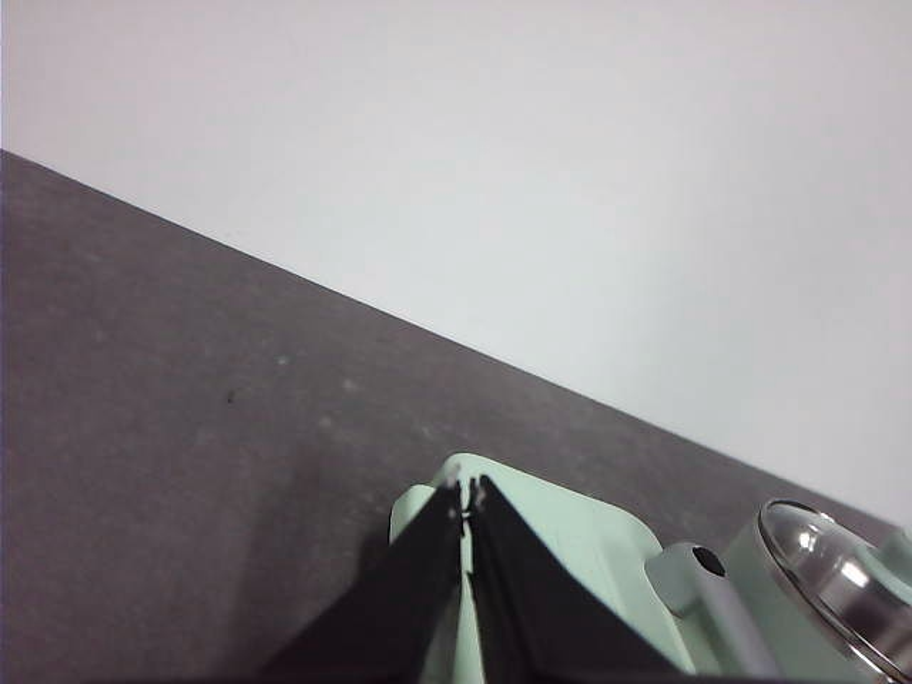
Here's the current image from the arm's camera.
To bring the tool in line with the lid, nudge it right.
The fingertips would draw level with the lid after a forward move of 203 millimeters.
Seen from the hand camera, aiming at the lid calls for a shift down.
